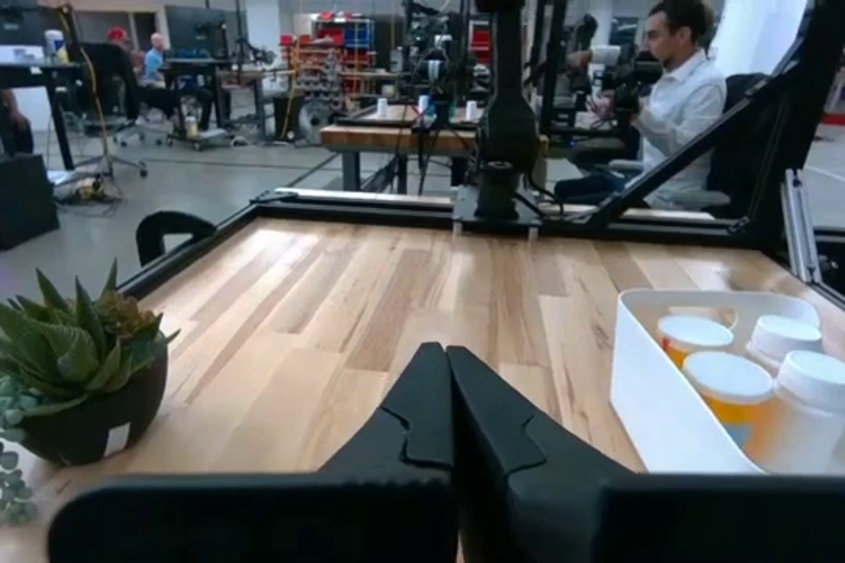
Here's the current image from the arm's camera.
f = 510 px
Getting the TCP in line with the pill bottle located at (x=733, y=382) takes 0.178 meters to the right and 0.096 meters down.
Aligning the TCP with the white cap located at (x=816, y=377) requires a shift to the right.
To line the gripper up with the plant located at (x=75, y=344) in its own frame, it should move 0.183 meters to the left and 0.064 meters down.
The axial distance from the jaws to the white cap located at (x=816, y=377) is 0.155 meters.
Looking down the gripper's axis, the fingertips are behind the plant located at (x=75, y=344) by 0.140 meters.
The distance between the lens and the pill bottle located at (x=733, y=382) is 0.288 meters.
